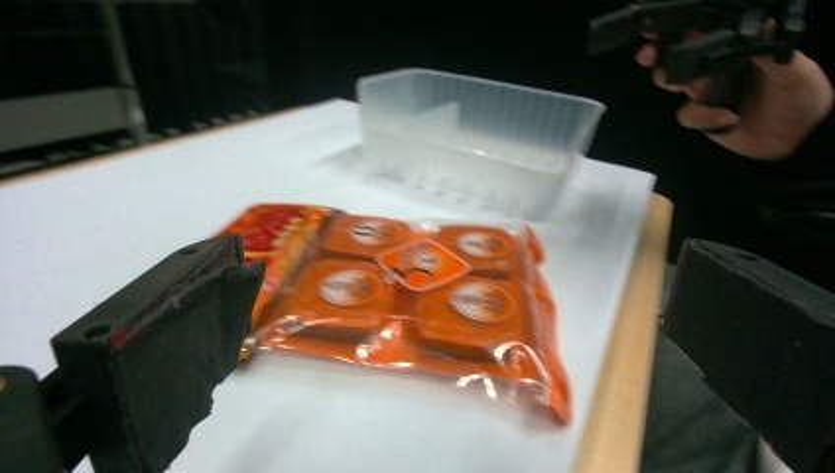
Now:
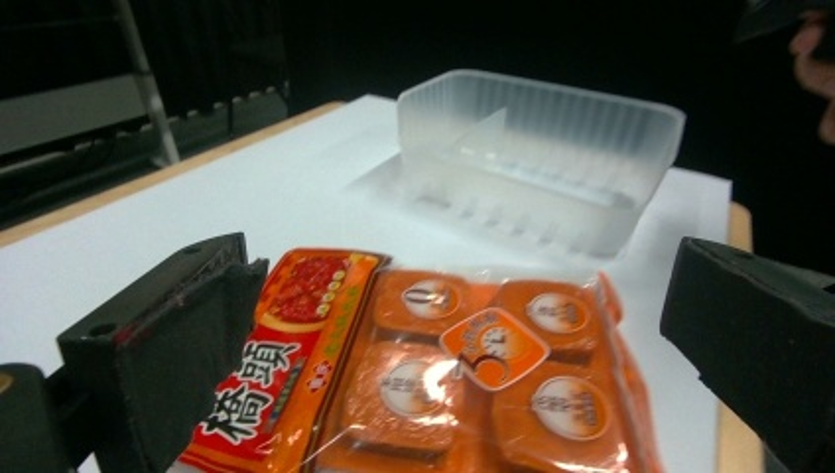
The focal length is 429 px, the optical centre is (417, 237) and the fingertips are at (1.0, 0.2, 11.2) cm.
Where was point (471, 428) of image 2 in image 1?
[396, 315]
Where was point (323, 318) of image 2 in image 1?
[279, 248]
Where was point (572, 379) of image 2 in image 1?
[486, 285]
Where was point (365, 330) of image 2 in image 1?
[313, 253]
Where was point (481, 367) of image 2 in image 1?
[411, 276]
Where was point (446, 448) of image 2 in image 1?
[373, 327]
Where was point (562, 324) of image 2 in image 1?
[485, 252]
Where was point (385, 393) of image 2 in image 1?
[325, 291]
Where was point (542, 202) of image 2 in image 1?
[481, 170]
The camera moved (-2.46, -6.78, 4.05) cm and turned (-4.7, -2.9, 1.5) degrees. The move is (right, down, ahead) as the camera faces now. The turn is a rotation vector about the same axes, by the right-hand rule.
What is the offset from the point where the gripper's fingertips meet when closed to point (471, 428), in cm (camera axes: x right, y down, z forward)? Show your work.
Match in image 1: (396, 315)
Lens distortion: small
With the camera's turn undone = (396, 315) rotated by (4.7, 2.9, -1.5) degrees = (419, 279)
Disparity in y = 279 - 428 = -149 px
Pixels from centre = 279 - 237 = 42 px
Depth = (focal length * move down - pixels from centre * move ahead) / disparity = (429 * (-6.78) - 42 * 4.05) / (-149) = (-2908.62 - 170.1) / (-149) = -3078.72 / (-149) = 20.7 cm
Right of the camera = (x - centre x) * depth / focal length = (471 - 417) * 20.7 / 429 = 2.6 cm
Down from the camera = (y - centre y) * depth / focal length = (428 - 237) * 20.7 / 429 = 9.2 cm
Offset = (right, down, depth) - fingertips = (2.6, 9.2, 20.7) - (1.0, 0.2, 11.2) = (1.6, 9.0, 9.5) cm
If I closed now, would that point be between the fingertips? no
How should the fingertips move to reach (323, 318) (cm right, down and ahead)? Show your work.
Match in image 1: (279, 248)
Lens distortion: small
With the camera's turn undone = (279, 248) rotated by (4.7, 2.9, -1.5) degrees = (302, 216)
Disparity in y = 216 - 318 = -102 px
Pixels from centre = 216 - 237 = -21 px
Depth = (focal length * move down - pixels from centre * move ahead) / disparity = (429 * (-6.78) - (-21) * 4.05) / (-102) = (-2908.62 - (-85.05)) / (-102) = -2823.57 / (-102) = 27.7 cm
Right of the camera = (x - centre x) * depth / focal length = (323 - 417) * 27.7 / 429 = -6.1 cm
Down from the camera = (y - centre y) * depth / focal length = (318 - 237) * 27.7 / 429 = 5.2 cm
Offset = (right, down, depth) - fingertips = (-6.1, 5.2, 27.7) - (1.0, 0.2, 11.2) = (-7.1, 5.0, 16.5) cm
If I closed now, would that point be between the fingertips? no
